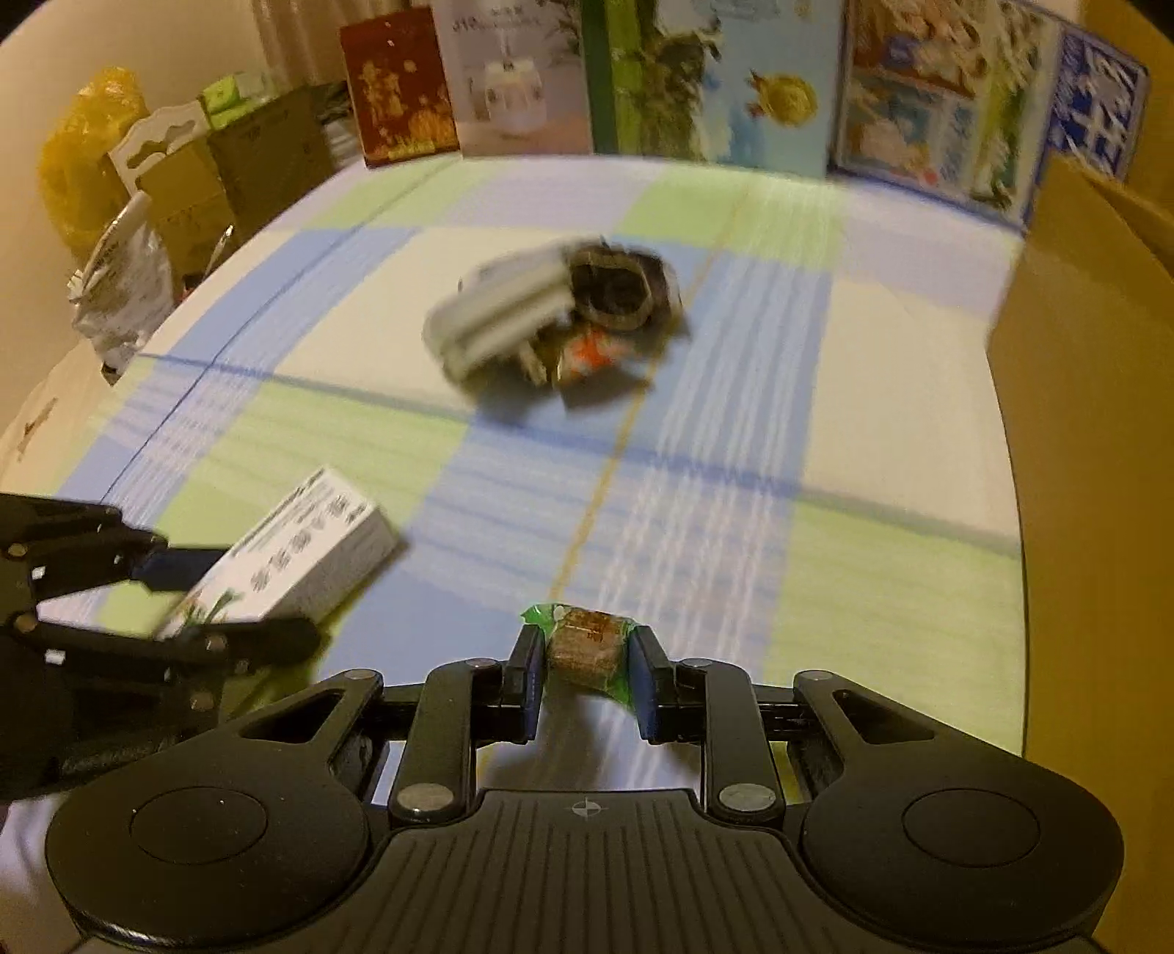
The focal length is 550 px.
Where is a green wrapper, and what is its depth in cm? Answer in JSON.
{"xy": [588, 645], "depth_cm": 14.0}
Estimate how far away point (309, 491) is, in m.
0.196
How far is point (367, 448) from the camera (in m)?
0.240
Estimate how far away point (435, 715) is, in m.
0.077
